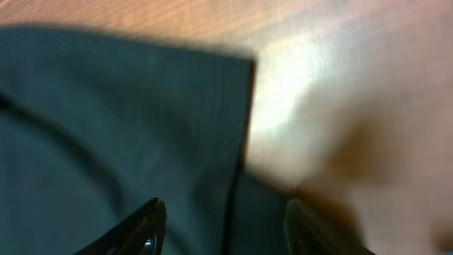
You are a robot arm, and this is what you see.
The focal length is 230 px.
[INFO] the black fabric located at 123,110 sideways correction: Left 0.080 meters.
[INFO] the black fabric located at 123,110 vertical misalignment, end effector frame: Up 0.008 meters.
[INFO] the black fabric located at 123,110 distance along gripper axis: 0.097 meters.
